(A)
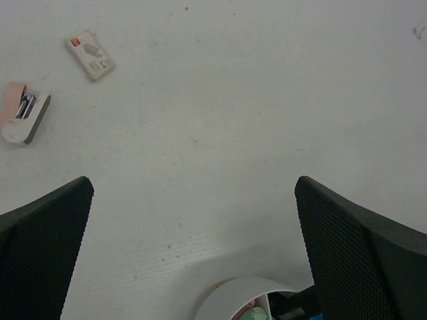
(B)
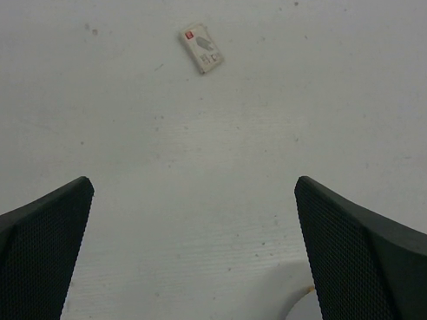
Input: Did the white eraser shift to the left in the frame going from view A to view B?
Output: no
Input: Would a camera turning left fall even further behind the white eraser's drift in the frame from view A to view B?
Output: yes
